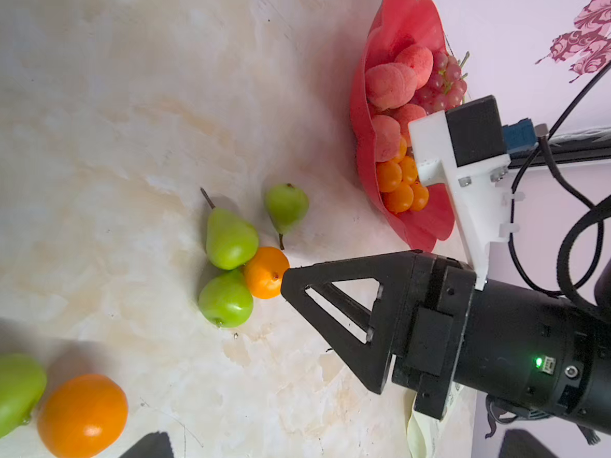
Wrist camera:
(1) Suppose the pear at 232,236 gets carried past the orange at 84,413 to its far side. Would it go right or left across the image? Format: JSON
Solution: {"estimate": "left"}
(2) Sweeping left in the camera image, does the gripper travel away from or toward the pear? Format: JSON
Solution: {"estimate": "toward"}
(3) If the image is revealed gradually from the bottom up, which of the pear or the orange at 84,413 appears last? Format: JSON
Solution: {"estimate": "the pear"}
